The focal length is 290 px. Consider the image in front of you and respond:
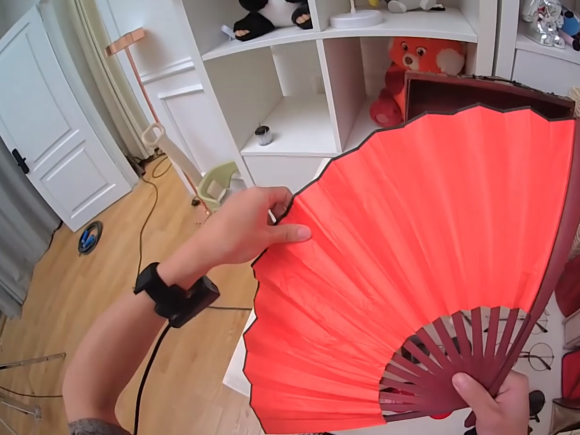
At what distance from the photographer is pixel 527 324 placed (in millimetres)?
177

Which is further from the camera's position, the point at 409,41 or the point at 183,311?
the point at 409,41

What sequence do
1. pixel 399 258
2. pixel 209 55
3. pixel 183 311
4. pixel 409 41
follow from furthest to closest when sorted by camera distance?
pixel 209 55 > pixel 409 41 > pixel 183 311 > pixel 399 258

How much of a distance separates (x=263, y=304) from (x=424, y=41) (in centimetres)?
68.7

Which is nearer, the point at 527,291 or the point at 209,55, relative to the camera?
the point at 527,291

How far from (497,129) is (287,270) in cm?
27.1

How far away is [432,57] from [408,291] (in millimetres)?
620

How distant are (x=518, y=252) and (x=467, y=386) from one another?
0.136 metres

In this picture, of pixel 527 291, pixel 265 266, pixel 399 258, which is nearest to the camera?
pixel 527 291

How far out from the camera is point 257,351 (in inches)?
14.05

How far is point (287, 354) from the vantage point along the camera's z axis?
12.85 inches

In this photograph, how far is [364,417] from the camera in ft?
0.886

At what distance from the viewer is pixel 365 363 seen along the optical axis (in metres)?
0.269

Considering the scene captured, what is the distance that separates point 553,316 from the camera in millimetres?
346

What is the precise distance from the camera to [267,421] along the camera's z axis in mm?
344

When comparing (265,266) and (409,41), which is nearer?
(265,266)

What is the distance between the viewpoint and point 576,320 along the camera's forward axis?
0.945ft

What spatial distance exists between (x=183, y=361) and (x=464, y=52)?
162.7 cm

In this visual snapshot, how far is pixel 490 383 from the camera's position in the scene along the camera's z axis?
7.55 inches

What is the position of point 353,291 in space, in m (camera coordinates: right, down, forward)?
(0.063, 0.075, 0.281)

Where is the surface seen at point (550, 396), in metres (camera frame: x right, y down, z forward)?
(0.412, 0.310, 0.261)

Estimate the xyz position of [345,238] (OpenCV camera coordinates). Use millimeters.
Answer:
(56, 21, 292)

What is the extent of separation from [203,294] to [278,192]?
5.55 inches
